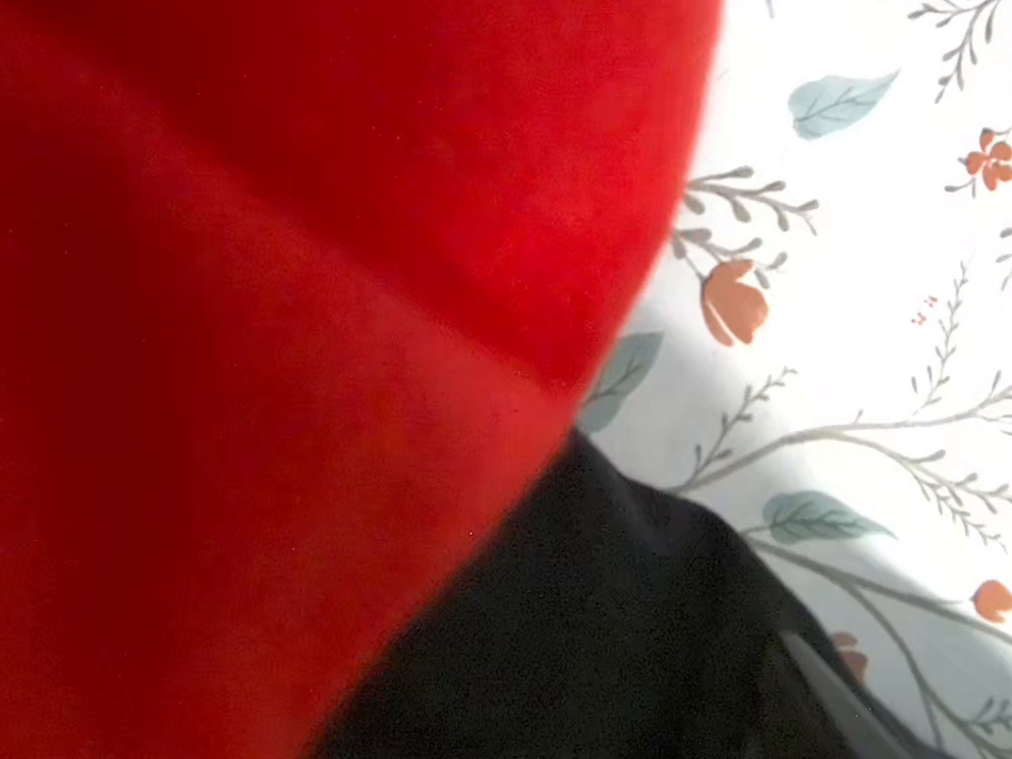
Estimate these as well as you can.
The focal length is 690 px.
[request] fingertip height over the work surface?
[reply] 34 mm
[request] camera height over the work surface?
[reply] 130 mm
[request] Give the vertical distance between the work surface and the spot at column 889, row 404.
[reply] 0 mm
